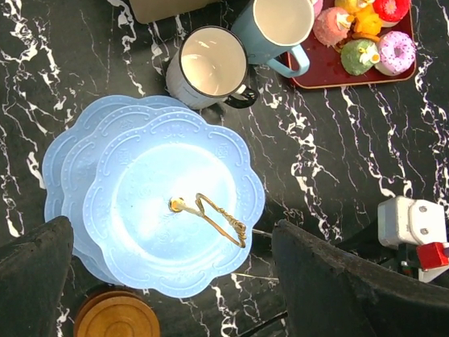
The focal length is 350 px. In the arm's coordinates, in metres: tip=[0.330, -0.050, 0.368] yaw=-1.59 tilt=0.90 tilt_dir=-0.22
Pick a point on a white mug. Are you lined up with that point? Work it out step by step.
White mug: pixel (207, 68)
Spot straight below the gripper: (130, 202)
Offset right in the picture ≈ 0.106 m
Offset up in the picture ≈ 0.155 m
Picture right, in the arm's axes = (cos(yaw), sin(yaw)) = (cos(-1.59), sin(-1.59)) = (-0.019, -1.000)
Picture up, in the arm's axes = (-sin(yaw), cos(yaw)) = (1.000, -0.019)
Move = offset right × picture right + offset up × picture up = 0.106 × (-0.019, -1.000) + 0.155 × (1.000, -0.019) = (0.153, -0.109) m
Goal = tip + move = (0.330, -0.050) + (0.153, -0.109) = (0.483, -0.159) m
Length of the move = √(0.153² + (-0.109)²) = 0.188 m
Lined up (within 0.02 m)? 0.188 ≥ 0.02, so no
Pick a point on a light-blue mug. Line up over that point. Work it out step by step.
Light-blue mug: pixel (273, 24)
Spot straight below the gripper: (130, 202)
Offset right in the picture ≈ 0.187 m
Offset up in the picture ≈ 0.213 m
Picture right, in the arm's axes = (cos(yaw), sin(yaw)) = (cos(-1.59), sin(-1.59)) = (-0.019, -1.000)
Picture up, in the arm's axes = (-sin(yaw), cos(yaw)) = (1.000, -0.019)
Move = offset right × picture right + offset up × picture up = 0.187 × (-0.019, -1.000) + 0.213 × (1.000, -0.019) = (0.209, -0.191) m
Goal = tip + move = (0.330, -0.050) + (0.209, -0.191) = (0.539, -0.241) m
Length of the move = √(0.209² + (-0.191)²) = 0.283 m
Already lined up (within 0.02 m)? 0.283 ≥ 0.02, so no
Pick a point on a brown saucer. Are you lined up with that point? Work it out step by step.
Brown saucer: pixel (117, 334)
Spot straight below the gripper: (130, 202)
Offset right in the picture ≈ 0.007 m (as if seen from straight overhead; perspective puts the point's pixel left of the landing spot)
Offset up in the picture ≈ -0.187 m
Picture right, in the arm's axes = (cos(yaw), sin(yaw)) = (cos(-1.59), sin(-1.59)) = (-0.019, -1.000)
Picture up, in the arm's axes = (-sin(yaw), cos(yaw)) = (1.000, -0.019)
Move = offset right × picture right + offset up × picture up = 0.007 × (-0.019, -1.000) + (-0.187) × (1.000, -0.019) = (-0.187, -0.003) m
Goal = tip + move = (0.330, -0.050) + (-0.187, -0.003) = (0.143, -0.053) m
Length of the move = √((-0.187)² + (-0.003)²) = 0.187 m
Lined up (within 0.02 m)? 0.187 ≥ 0.02, so no
